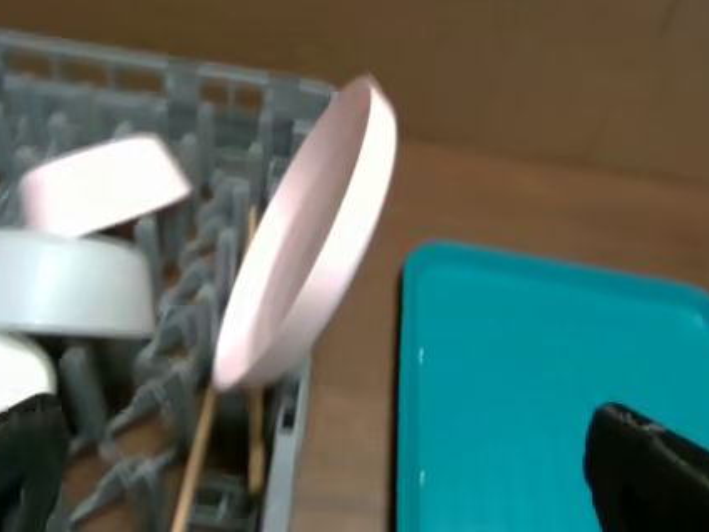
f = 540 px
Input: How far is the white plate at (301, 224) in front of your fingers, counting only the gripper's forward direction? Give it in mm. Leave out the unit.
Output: 260
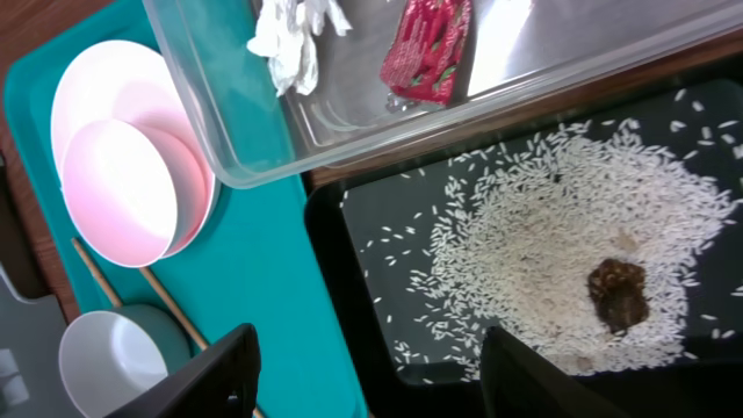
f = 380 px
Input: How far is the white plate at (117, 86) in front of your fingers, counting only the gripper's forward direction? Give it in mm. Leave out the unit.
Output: 270
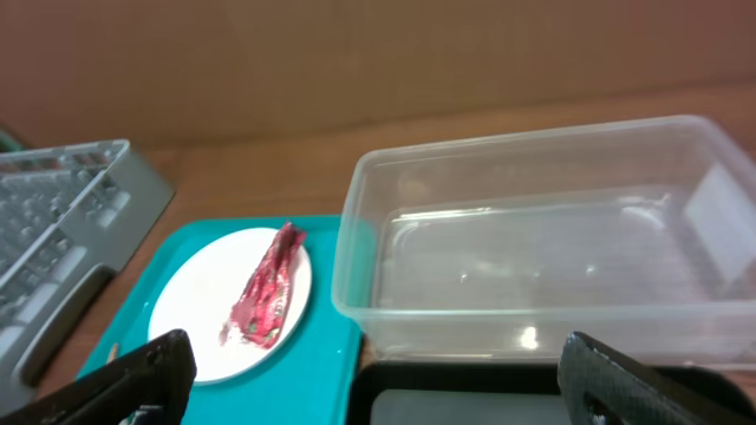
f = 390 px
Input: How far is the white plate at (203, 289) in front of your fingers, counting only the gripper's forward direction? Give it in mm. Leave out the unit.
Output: 302
